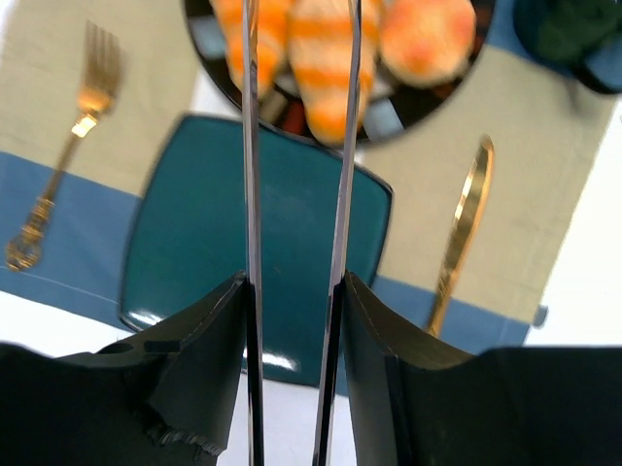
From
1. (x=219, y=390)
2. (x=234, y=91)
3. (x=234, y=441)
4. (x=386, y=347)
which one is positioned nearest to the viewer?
(x=386, y=347)

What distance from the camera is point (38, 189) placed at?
0.30 meters

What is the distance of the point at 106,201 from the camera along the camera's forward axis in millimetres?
302

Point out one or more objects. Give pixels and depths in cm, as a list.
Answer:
- round bun (428,39): 24.6 cm
- black plate (428,102): 27.7 cm

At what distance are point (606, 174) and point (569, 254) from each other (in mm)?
71

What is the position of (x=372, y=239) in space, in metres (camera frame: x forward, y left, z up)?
(0.289, -0.046, 0.000)

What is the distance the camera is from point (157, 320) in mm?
293

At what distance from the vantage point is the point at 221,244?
292 mm

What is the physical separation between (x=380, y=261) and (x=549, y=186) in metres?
0.15

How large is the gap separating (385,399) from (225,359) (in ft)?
0.19

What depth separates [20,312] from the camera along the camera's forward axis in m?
0.31

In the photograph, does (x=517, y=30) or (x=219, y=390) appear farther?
(x=517, y=30)

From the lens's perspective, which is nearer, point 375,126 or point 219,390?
point 219,390

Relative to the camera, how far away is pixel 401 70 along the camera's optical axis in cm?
25.9

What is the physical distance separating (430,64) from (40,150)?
0.984 feet

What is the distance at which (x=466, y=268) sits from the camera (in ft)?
1.03

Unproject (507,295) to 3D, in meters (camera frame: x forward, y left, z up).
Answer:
(0.315, -0.164, -0.047)

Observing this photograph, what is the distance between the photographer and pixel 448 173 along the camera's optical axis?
305 mm
